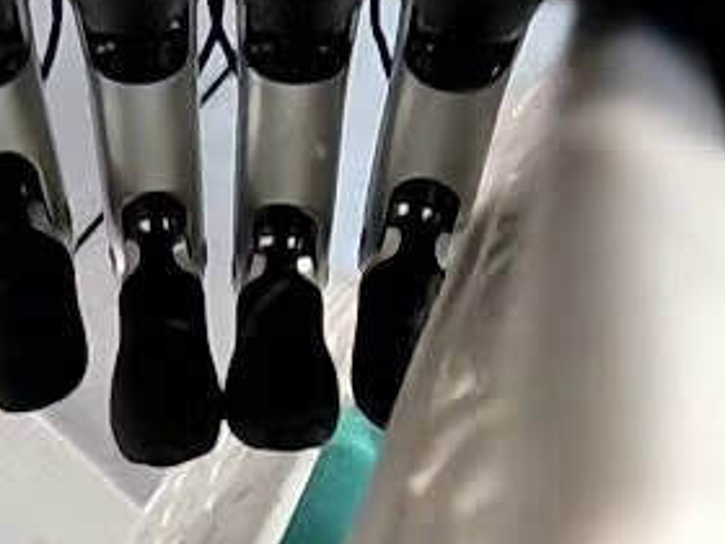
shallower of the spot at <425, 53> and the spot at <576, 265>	spot at <576, 265>
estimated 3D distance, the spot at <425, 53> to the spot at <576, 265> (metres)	0.04
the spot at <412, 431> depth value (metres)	0.08
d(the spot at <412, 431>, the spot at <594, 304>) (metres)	0.02
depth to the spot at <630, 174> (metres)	0.08
